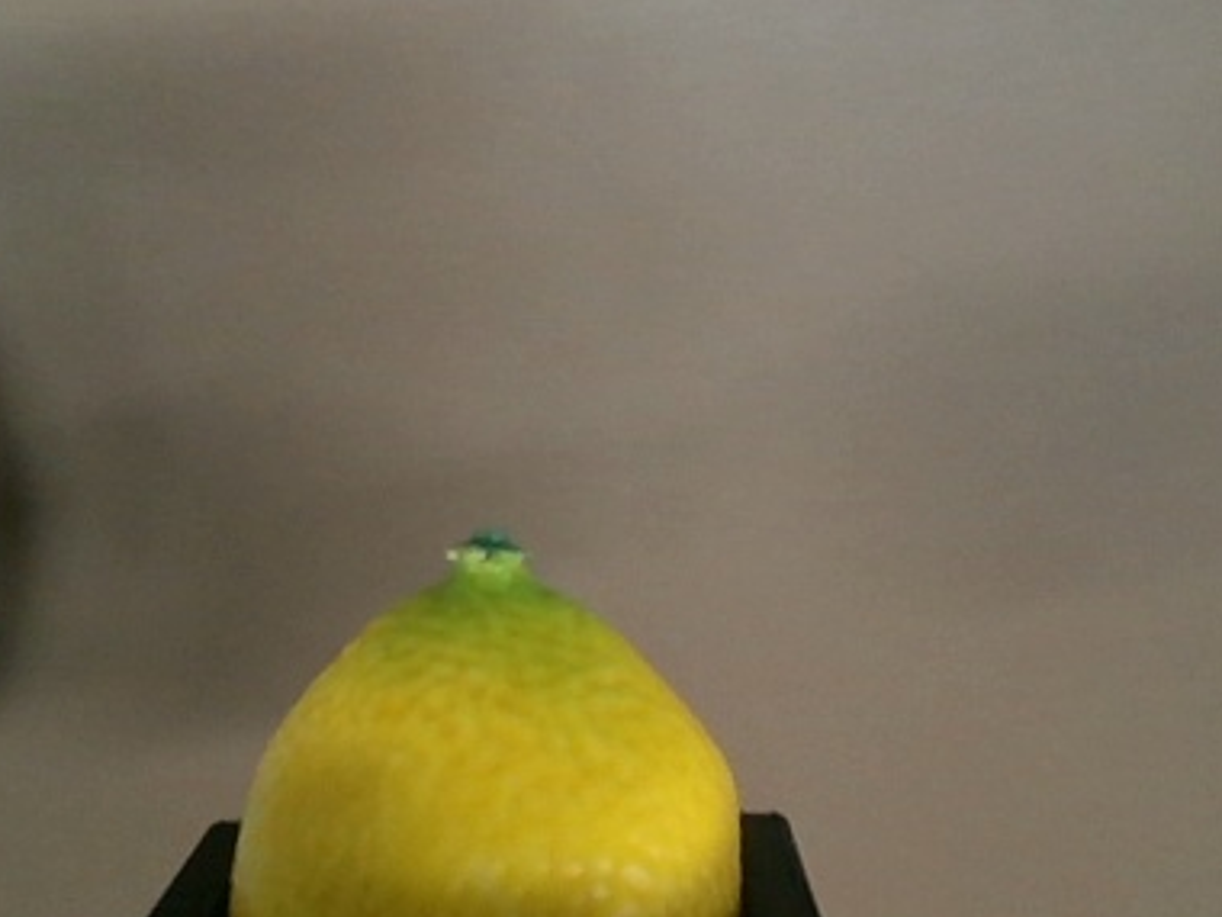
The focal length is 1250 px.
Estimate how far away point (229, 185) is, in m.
0.276
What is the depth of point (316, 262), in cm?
28.3
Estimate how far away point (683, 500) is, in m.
0.308
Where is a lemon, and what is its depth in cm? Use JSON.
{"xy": [483, 889], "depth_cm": 10.9}
